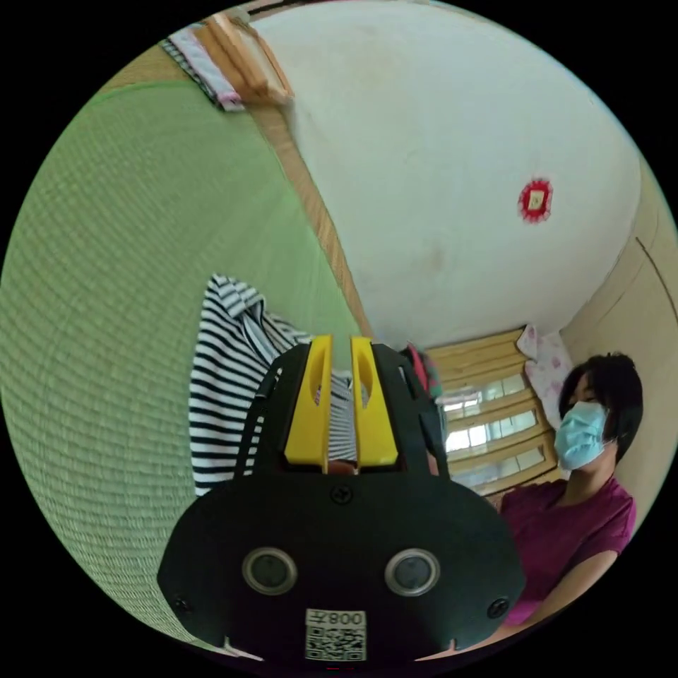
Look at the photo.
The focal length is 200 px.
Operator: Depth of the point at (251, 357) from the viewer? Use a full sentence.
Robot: In camera coordinates, the point at (251, 357) has a depth of 0.25 m.
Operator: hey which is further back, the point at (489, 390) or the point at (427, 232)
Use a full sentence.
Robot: Of the point at (489, 390) and the point at (427, 232), the one farther from the camera is the point at (489, 390).
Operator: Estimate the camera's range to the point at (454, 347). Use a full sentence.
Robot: From the viewpoint of this photo, the point at (454, 347) is 2.49 m away.
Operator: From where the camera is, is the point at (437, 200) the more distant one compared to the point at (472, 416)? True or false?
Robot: false
